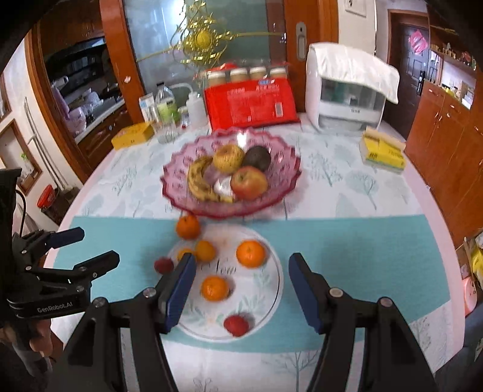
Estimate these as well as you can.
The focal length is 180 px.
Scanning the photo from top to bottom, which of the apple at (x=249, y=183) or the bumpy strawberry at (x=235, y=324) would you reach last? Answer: the bumpy strawberry
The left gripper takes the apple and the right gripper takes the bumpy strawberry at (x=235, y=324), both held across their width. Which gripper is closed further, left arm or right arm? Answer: right arm
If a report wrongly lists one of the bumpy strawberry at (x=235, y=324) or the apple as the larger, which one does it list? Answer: the bumpy strawberry
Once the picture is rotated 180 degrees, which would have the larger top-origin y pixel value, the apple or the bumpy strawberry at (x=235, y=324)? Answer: the apple
